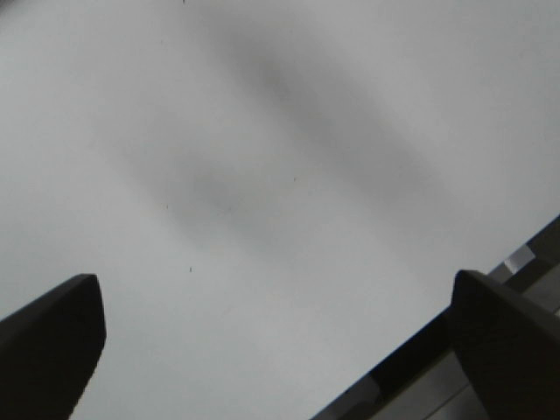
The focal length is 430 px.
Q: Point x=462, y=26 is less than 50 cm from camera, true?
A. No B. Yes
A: B. Yes
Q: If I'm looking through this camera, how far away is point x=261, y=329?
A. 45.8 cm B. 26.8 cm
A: B. 26.8 cm
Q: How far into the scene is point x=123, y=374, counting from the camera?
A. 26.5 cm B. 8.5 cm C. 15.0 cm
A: A. 26.5 cm
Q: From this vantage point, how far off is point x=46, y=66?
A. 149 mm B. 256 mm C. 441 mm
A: B. 256 mm
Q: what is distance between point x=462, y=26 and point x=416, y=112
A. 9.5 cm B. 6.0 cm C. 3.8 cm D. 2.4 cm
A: B. 6.0 cm
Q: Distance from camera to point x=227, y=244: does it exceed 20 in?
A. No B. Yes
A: A. No
